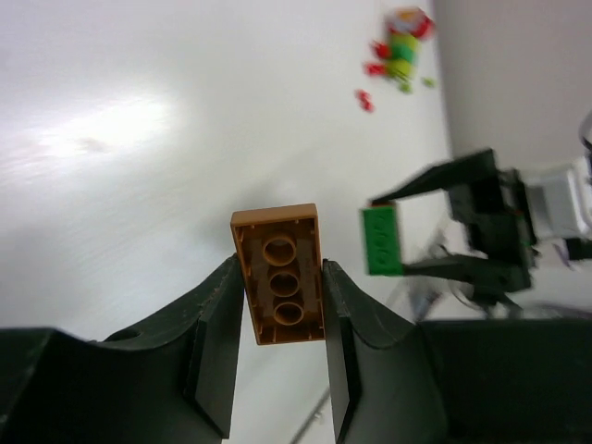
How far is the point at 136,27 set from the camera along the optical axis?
0.28m

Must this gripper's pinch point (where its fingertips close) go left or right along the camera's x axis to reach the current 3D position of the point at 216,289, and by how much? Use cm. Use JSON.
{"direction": "left", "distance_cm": 1.8}

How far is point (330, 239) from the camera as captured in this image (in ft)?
1.58

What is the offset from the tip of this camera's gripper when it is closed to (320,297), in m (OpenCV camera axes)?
(0.015, 0.013, 0.001)

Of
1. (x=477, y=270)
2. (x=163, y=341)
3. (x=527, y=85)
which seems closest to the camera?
(x=163, y=341)

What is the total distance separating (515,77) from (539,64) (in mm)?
45

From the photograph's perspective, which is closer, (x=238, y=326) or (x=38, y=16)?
(x=238, y=326)

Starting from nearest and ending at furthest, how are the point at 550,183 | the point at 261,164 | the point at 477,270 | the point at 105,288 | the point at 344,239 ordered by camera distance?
1. the point at 550,183
2. the point at 105,288
3. the point at 477,270
4. the point at 261,164
5. the point at 344,239

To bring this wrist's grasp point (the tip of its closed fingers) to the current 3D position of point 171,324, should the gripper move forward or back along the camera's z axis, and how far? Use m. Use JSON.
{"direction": "back", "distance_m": 0.067}

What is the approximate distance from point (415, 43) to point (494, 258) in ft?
1.34

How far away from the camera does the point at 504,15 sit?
2.297ft

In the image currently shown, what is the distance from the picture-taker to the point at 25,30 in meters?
0.23

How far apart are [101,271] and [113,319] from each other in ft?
0.13

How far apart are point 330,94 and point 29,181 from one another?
35.0cm

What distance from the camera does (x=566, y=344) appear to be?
0.107ft

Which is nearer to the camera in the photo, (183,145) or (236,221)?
(236,221)

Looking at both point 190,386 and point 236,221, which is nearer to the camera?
point 190,386

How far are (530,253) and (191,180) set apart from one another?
28.3cm

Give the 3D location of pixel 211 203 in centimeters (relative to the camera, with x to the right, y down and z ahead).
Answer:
(-8.2, -1.8, 33.9)

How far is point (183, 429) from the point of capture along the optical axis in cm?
7.4

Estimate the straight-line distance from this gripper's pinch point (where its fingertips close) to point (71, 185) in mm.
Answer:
188

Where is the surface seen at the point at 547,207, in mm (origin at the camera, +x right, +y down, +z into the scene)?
(159, -9, 230)

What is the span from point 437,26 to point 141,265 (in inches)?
31.16

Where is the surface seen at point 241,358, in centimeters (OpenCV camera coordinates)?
(-6.0, 14.1, 37.6)

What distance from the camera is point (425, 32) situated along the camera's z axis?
1.856 ft

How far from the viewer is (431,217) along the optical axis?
2.459 feet

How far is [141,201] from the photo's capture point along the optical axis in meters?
0.29
